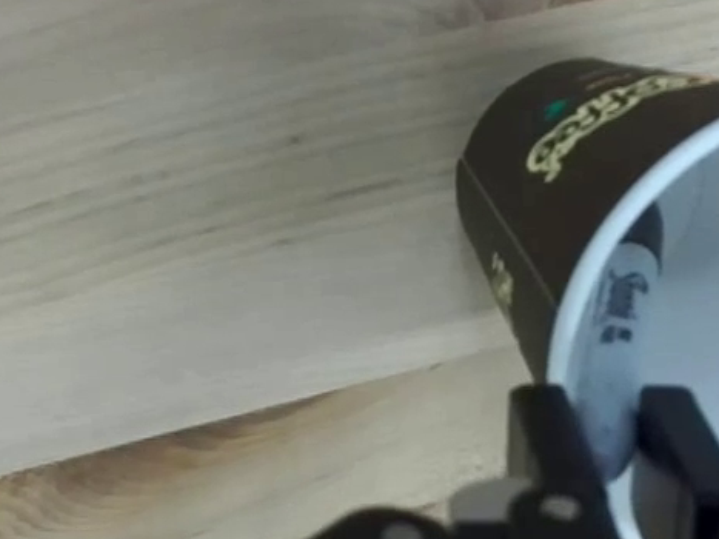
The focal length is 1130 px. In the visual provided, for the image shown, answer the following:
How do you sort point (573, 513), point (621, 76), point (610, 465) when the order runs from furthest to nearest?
point (621, 76), point (610, 465), point (573, 513)

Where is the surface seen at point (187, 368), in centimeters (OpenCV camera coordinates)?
(-4.3, 2.5, 28.7)

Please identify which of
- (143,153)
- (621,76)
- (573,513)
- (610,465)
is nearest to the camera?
(573,513)

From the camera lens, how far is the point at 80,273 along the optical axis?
27.3 cm

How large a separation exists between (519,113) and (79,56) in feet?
0.323

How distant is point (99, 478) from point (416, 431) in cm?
8.4

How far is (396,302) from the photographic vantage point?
291 millimetres

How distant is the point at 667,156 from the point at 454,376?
139 millimetres

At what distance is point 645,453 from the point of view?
6.40 inches

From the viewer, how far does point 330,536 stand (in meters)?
0.119

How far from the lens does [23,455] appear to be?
28.6cm

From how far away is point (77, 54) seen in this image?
10.10 inches

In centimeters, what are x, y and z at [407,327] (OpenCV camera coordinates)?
(1.3, 1.5, 29.4)

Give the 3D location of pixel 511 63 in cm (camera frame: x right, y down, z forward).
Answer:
(3.7, -4.9, 27.5)

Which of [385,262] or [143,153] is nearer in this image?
[143,153]

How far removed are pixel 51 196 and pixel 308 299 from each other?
0.218 feet

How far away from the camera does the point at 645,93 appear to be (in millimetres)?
214

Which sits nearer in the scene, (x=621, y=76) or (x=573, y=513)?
(x=573, y=513)

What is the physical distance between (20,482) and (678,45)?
0.199m

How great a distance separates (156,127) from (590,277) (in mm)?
128

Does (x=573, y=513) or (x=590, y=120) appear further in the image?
(x=590, y=120)

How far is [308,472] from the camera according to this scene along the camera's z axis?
0.304 m

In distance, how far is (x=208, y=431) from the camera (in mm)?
294
